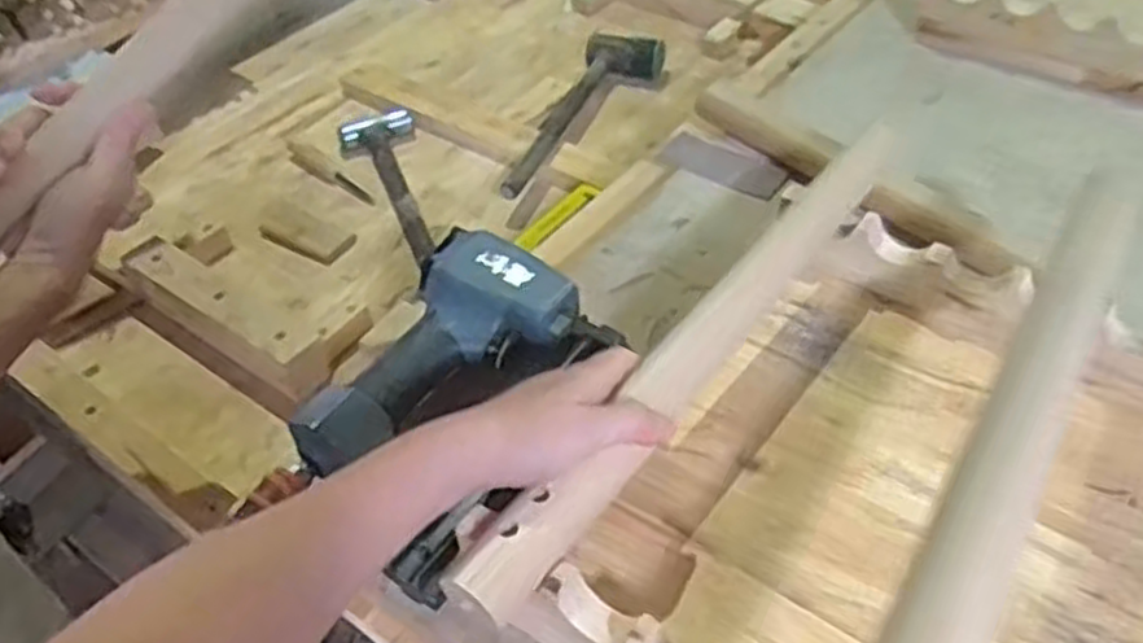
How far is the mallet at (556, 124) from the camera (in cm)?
110.5
